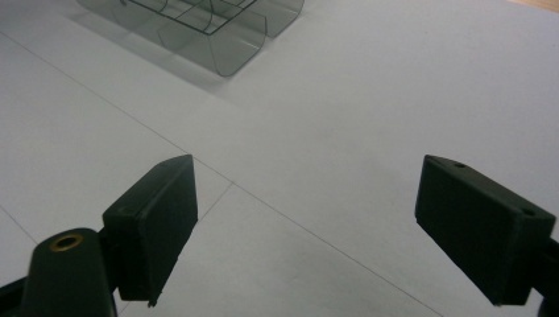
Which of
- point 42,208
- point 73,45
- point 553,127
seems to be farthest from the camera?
point 73,45

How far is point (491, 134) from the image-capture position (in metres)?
0.197

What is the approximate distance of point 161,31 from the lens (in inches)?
9.05

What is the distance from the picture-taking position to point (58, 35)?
265mm

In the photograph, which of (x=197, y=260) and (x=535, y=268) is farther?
(x=197, y=260)

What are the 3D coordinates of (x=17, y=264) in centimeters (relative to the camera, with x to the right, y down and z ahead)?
(-14.5, 5.9, 15.9)

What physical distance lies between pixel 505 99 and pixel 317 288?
7.74 inches

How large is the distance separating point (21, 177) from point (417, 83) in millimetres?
288

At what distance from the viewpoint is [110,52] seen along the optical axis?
25.1 centimetres

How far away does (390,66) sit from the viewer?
0.764ft

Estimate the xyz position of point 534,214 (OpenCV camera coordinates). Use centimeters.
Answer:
(5.5, 1.2, 6.1)

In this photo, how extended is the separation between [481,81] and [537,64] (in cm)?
5.3

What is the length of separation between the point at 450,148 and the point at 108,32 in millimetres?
304

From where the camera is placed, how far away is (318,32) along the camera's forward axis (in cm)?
25.8

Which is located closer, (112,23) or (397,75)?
(397,75)

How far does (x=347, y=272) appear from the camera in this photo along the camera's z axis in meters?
0.152

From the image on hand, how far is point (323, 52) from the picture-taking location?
9.59 inches

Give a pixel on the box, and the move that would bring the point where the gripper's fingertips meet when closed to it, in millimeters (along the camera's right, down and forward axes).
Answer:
[224,33], offset (-47, -94, 88)
